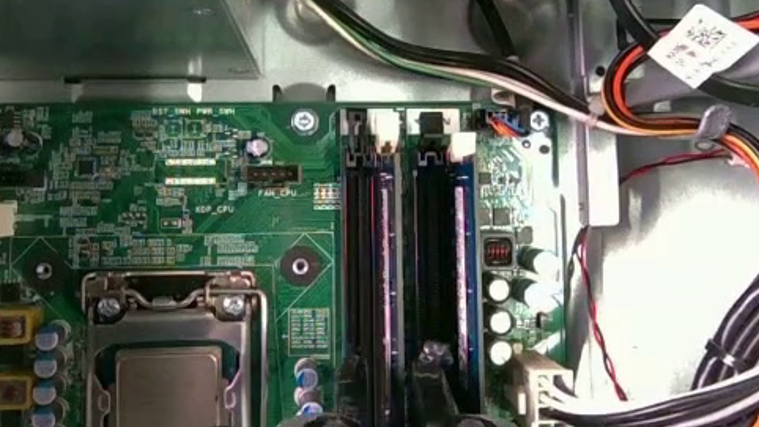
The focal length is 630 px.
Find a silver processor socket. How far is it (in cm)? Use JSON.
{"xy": [174, 391], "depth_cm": 17.6}
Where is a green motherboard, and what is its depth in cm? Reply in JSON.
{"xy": [166, 163], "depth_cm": 18.7}
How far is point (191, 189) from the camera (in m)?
0.187
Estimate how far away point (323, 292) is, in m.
0.186
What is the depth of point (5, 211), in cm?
17.9
